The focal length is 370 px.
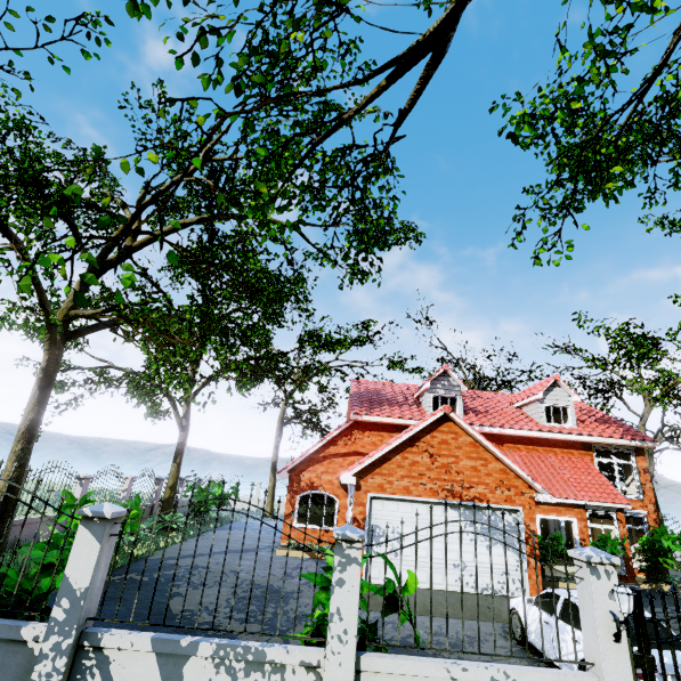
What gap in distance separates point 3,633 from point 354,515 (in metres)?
8.91

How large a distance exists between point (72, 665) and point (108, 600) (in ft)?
19.2

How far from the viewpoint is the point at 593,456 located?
1833 centimetres

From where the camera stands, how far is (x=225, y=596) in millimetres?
10022

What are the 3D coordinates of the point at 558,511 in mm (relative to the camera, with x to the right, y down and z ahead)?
(9403, 7381, 15487)

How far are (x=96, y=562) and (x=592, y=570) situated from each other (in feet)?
20.7

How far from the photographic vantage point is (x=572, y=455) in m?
18.4

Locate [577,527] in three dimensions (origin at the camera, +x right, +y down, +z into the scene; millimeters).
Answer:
(10110, 7968, 15275)

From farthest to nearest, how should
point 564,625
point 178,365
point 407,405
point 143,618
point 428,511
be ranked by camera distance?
point 407,405 > point 428,511 > point 178,365 > point 143,618 > point 564,625

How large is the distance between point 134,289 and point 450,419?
604 inches

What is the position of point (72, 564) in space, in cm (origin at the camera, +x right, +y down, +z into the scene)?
(-332, 278, 460)

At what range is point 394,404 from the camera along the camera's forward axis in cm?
2002

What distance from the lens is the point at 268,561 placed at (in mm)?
14425

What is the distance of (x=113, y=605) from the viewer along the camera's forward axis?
8729mm

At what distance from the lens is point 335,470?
17945mm

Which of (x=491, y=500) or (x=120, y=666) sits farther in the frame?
(x=491, y=500)

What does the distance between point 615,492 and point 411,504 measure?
10.7 m

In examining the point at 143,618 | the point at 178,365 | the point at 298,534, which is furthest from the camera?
the point at 298,534

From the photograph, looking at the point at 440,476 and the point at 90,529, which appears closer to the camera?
the point at 90,529

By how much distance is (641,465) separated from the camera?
59.7 feet

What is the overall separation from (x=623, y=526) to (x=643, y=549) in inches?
93.5

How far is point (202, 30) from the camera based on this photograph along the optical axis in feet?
13.3

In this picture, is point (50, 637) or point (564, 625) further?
point (564, 625)
